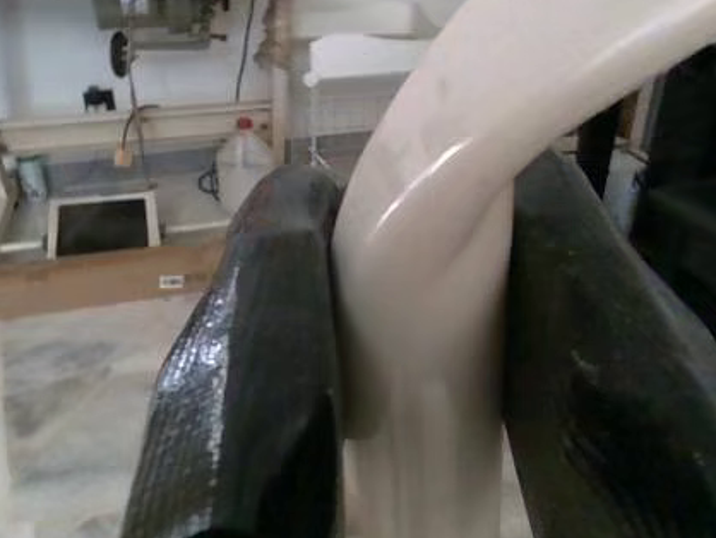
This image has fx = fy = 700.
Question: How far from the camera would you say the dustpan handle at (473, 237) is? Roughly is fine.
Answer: approx. 65 mm

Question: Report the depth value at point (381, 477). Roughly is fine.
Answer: approx. 85 mm

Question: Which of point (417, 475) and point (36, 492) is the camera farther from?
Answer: point (36, 492)

